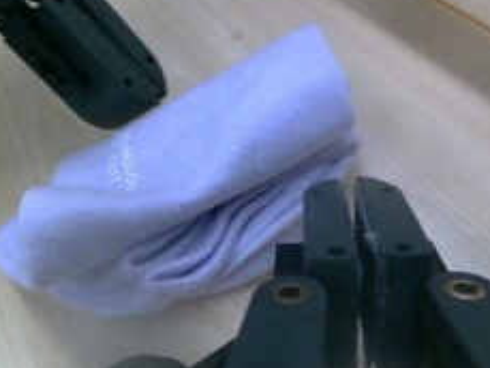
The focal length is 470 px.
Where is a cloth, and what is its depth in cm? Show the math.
Pixel: (152, 227)
Opposite edges: (36, 288), (352, 112)
Size in the image = sqrt((352 - 36)^2 + (288 - 112)^2) = 362 px
Real size: about 8.8 cm
Depth = focal length * real size / size in the image = 470 * 8.8 / 362 = 11.4 cm
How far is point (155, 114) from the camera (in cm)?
12.6
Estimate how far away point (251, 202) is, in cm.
12.0
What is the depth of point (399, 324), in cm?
6.8
